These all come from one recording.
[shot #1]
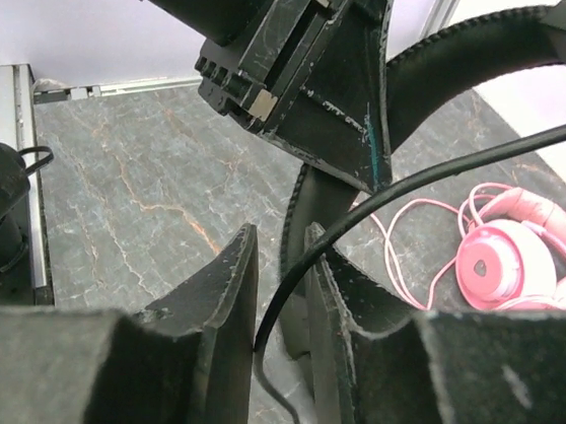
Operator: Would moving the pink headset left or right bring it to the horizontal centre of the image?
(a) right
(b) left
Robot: b
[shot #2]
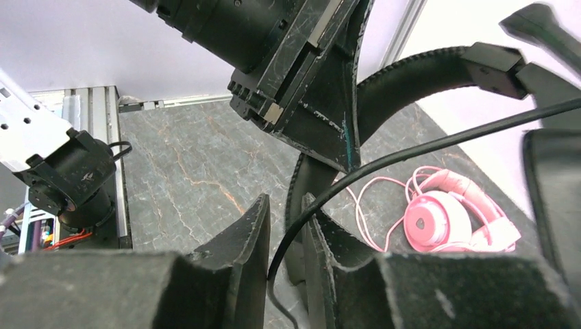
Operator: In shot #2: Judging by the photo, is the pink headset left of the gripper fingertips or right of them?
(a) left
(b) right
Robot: b
